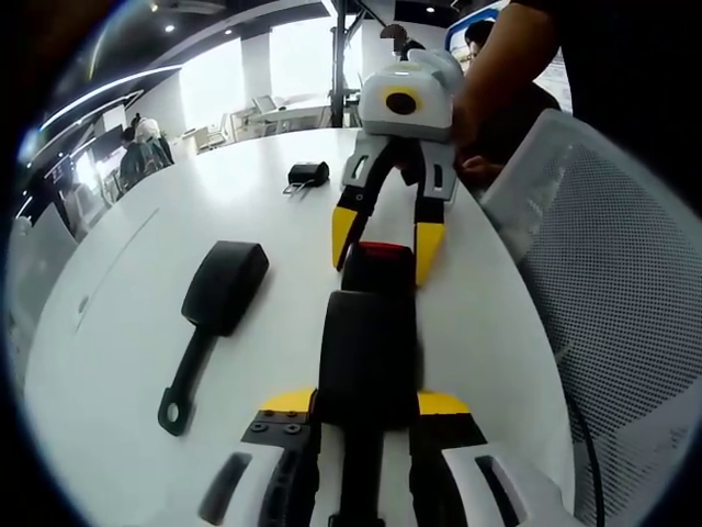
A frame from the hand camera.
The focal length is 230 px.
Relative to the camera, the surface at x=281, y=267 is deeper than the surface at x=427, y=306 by 1.0 in.
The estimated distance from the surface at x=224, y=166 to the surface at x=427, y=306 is 18.9 in.
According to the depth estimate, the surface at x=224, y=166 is 15.3 in from the camera.
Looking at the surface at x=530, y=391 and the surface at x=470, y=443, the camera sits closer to the surface at x=470, y=443.
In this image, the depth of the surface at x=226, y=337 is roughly 5.6 in.
